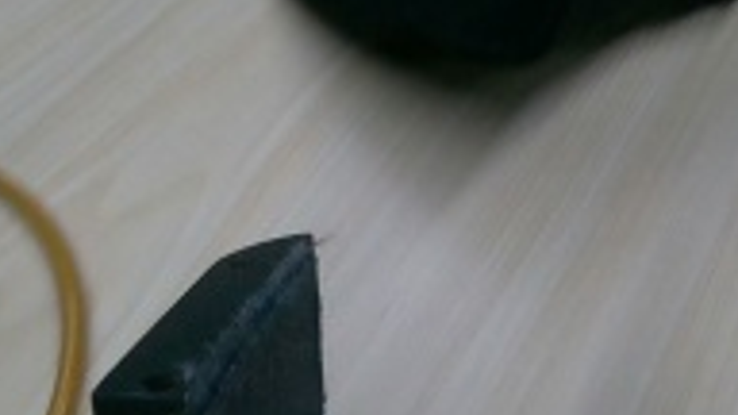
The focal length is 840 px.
<question>Along the viewing direction, how far away is pixel <147, 197>, in millimetres? Tell me briefly.</question>
<answer>Roughly 235 millimetres.</answer>
<question>Quick one: depth of pixel <367, 351>, in millimetres? Tell me briefly.</question>
<answer>Around 200 millimetres.</answer>
<question>need distance pixel <90, 140> to pixel <36, 1>
(Unit: millimetres) Tell me briefly.</question>
<answer>Straight line: 66 millimetres.</answer>
<question>what is distance of pixel <90, 140> to the camera
(Unit: millimetres) Tell me briefly.</question>
<answer>Pixel <90, 140> sits about 250 millimetres away.</answer>
<question>For this image, determine the depth of pixel <21, 347>. (Unit: millimetres) Tell me briefly.</question>
<answer>The camera is 212 millimetres from pixel <21, 347>.</answer>
